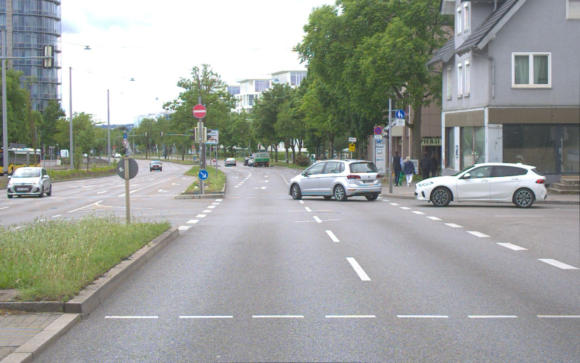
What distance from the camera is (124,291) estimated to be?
1190 cm

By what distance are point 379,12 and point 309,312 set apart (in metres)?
51.4

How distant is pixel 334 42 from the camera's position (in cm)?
6142

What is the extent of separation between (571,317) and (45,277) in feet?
17.8

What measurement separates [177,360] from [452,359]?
84.1 inches

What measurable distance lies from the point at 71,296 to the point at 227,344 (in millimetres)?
2157

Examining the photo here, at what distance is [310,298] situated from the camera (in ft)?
37.8

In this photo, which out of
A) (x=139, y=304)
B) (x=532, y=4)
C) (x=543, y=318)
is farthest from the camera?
(x=532, y=4)

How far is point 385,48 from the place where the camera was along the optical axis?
58.8 meters

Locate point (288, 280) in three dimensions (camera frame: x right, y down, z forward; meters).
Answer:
(0.00, 1.29, 13.10)

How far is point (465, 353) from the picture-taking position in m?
8.33

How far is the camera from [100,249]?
1407 centimetres

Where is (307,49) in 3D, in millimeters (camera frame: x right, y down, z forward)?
(1192, -7802, 63266)

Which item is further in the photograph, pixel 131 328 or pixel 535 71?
pixel 535 71

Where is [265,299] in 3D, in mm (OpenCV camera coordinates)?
(-247, 1322, 11347)

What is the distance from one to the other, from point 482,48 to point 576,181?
6.74 m

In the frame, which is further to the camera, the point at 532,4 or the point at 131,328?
the point at 532,4

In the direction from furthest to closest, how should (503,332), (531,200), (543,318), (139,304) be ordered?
(531,200) → (139,304) → (543,318) → (503,332)

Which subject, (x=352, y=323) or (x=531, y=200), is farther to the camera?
(x=531, y=200)

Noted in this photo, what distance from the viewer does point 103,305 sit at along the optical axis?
10.6m

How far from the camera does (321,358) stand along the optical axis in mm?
8132

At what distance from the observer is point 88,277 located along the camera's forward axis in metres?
11.3

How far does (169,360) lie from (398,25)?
172 feet
